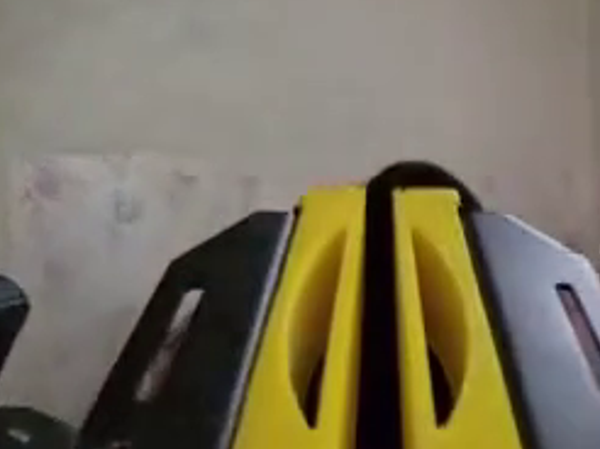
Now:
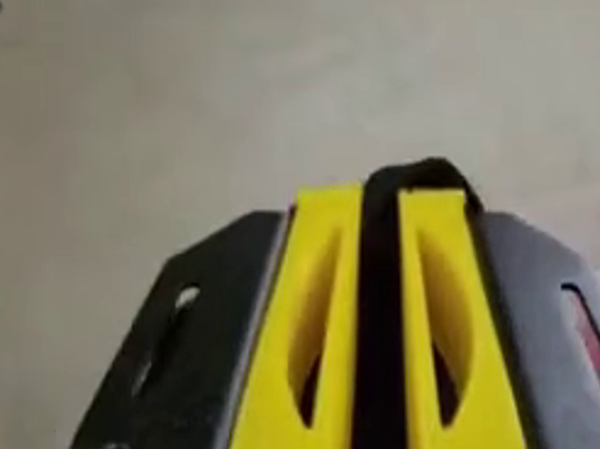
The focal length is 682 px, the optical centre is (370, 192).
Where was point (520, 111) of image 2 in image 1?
[315, 74]
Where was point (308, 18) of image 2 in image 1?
out of view
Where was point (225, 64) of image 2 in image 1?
out of view
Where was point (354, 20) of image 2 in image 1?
out of view
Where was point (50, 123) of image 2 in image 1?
out of view
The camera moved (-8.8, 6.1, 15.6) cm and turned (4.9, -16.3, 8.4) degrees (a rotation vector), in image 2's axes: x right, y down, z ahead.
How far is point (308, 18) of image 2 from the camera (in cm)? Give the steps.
In image 1: out of view, so can't triangulate
Depth: about 280.9 cm
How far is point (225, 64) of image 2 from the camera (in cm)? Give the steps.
In image 1: out of view, so can't triangulate
Depth: about 272.7 cm
